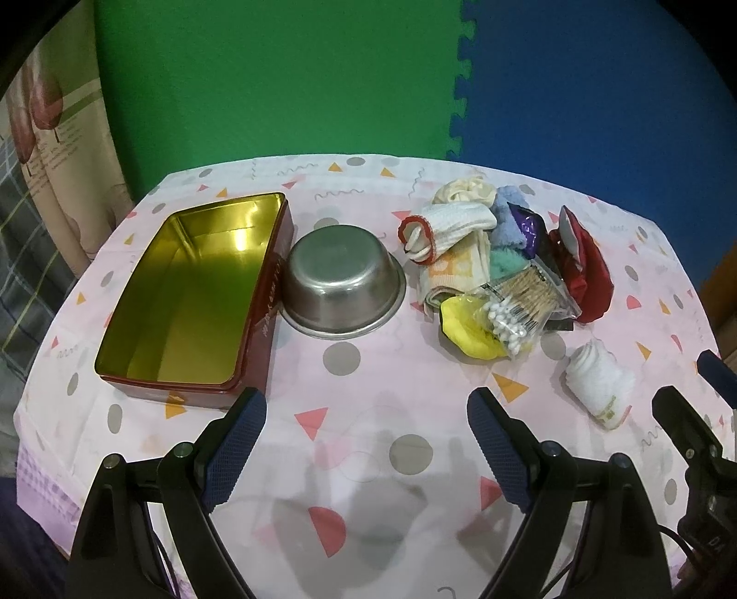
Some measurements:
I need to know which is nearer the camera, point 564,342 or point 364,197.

point 564,342

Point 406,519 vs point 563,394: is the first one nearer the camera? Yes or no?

Yes

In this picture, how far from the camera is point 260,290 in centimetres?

22.0

